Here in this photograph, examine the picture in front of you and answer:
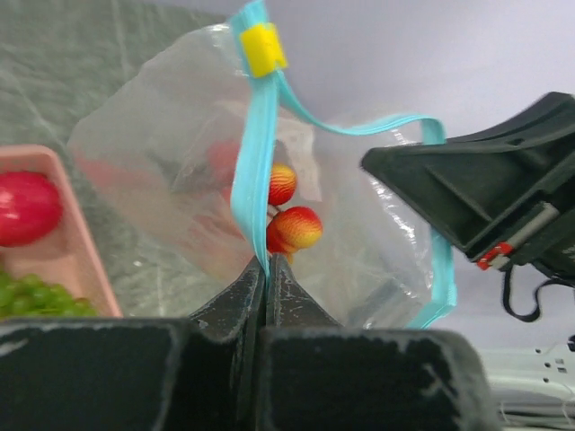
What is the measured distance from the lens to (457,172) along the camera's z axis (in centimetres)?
19.6

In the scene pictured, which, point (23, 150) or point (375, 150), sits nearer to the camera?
point (375, 150)

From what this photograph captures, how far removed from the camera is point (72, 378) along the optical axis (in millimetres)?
29

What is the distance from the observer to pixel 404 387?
3.1cm

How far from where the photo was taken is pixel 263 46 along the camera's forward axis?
125mm

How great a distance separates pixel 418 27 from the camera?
646 millimetres

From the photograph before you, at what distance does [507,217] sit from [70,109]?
555mm

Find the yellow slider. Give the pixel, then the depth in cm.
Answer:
[262, 49], 12.5 cm

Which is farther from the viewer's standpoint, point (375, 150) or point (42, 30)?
point (42, 30)

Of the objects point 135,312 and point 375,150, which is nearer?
point 375,150

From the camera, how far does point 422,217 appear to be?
0.212 metres

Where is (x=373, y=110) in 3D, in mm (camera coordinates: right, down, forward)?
(185, -228, 749)

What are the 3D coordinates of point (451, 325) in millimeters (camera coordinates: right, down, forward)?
(361, 236, 765)

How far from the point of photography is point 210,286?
52.0 cm

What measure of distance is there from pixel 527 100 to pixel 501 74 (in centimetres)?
5.9

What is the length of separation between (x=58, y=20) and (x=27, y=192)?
356 mm

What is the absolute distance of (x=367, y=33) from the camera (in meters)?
0.715

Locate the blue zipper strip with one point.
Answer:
[256, 171]

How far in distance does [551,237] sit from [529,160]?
0.043m
